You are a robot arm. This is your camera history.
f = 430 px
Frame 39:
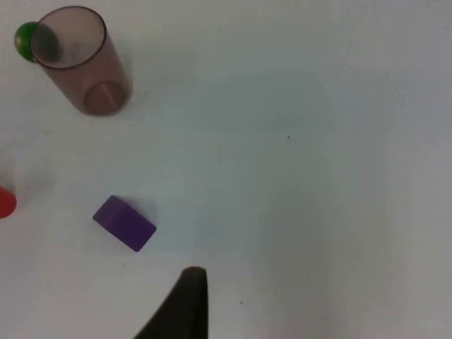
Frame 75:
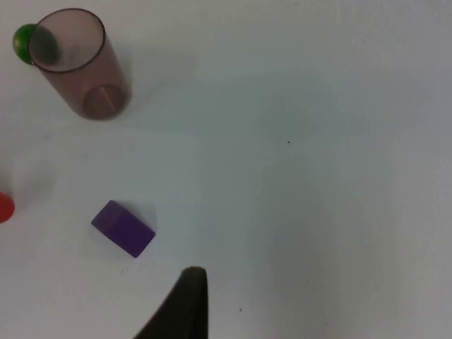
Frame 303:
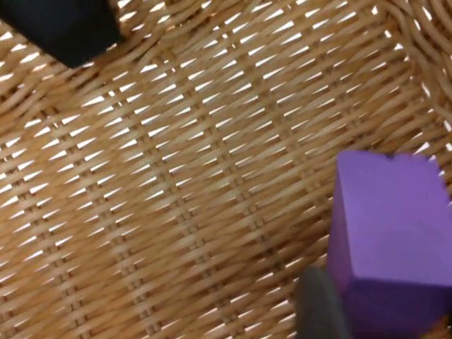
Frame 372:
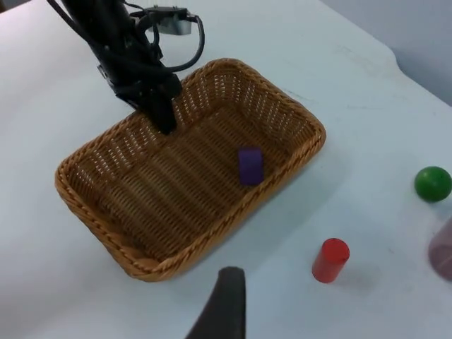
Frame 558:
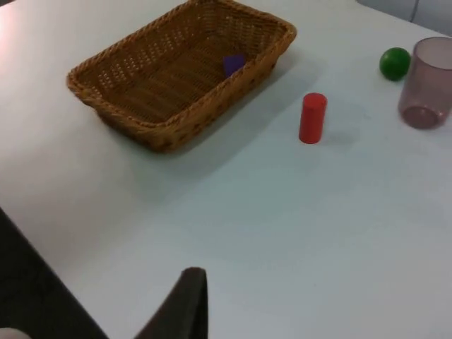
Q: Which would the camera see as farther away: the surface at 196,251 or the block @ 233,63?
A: the block @ 233,63
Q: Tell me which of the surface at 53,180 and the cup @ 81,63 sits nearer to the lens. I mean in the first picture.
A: the cup @ 81,63
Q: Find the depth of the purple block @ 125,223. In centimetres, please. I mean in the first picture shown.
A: roughly 38.4 cm
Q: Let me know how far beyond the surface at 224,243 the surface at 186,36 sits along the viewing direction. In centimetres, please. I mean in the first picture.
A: roughly 9.4 cm
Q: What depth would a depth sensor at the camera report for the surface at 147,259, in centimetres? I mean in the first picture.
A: roughly 39.8 cm
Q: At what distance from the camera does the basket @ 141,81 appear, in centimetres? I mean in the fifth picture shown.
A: roughly 64.8 cm
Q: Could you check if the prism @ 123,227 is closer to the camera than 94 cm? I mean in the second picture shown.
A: yes
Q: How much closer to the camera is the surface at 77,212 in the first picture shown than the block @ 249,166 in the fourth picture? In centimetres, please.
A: 12.1 cm
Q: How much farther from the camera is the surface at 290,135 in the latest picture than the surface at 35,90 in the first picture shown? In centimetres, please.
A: 8.9 cm
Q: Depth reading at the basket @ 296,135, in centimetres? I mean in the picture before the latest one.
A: roughly 56.3 cm
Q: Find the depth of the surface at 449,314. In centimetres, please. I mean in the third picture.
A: roughly 12.3 cm
